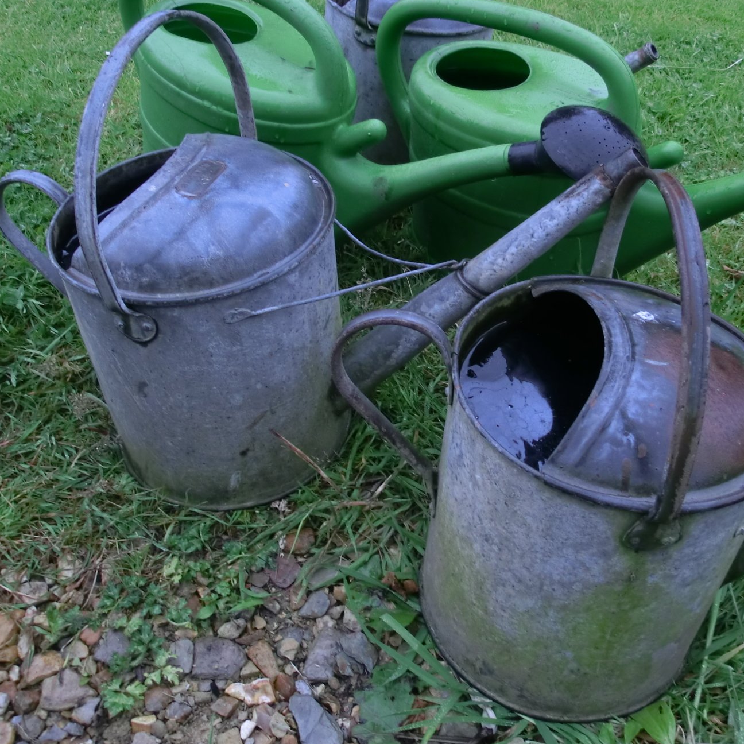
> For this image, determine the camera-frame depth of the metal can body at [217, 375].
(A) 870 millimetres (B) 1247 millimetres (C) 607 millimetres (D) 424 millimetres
A
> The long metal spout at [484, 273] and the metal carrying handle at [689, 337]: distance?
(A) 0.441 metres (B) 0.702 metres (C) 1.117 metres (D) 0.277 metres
D
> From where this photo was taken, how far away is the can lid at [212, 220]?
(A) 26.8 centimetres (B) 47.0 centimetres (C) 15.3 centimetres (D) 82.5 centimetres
D
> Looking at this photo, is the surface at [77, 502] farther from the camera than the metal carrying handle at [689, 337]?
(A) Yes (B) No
A
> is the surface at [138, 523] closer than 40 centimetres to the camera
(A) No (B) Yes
A
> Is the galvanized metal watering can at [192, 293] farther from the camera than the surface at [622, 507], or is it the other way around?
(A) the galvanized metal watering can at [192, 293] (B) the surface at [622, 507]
A
